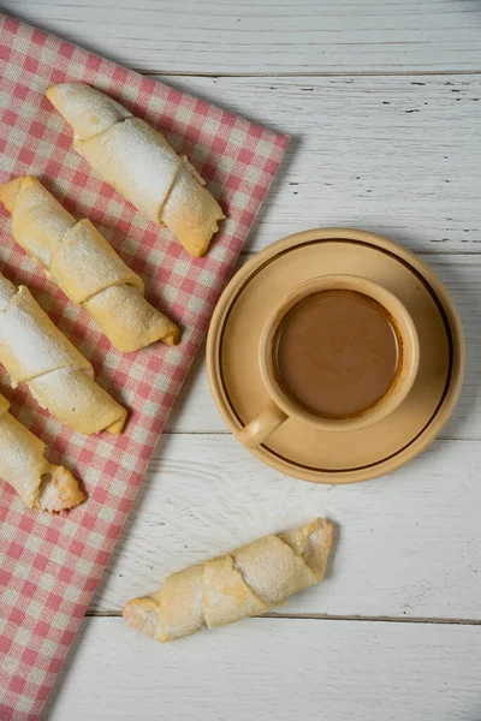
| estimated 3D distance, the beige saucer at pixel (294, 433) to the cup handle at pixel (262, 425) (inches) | 2.3 |
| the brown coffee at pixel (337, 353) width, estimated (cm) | 7.2 |
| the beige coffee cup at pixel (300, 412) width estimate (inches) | 3.3 |
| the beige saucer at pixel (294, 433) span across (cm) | 14.8 |
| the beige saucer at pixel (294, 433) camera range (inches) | 26.7 |
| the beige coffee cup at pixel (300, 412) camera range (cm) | 63.0 |
